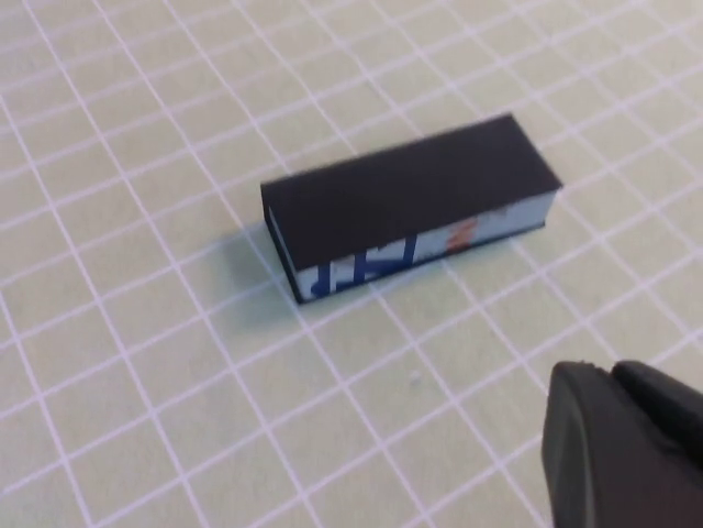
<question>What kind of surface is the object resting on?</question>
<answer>A pale surface with a grid of light lines</answer>
<question>The spot at [220, 276] — depth?</question>
<answer>40.2 cm</answer>
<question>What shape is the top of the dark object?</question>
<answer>It is a long rectangle.</answer>
<question>Calculate the distance from the point near [144, 375] to the spot at [491, 351].</question>
<answer>19.5 cm</answer>
<question>Is distance camera to the spot at [171, 264] smaller than 100 cm?</question>
<answer>yes</answer>
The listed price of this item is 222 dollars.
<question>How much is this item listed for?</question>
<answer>It is listed for 222 dollars.</answer>
<question>How far away from the viewer does the point near [144, 375] sit?</question>
<answer>36.8 cm</answer>
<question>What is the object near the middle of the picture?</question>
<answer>It looks like a box with a dark top and a white printed side.</answer>
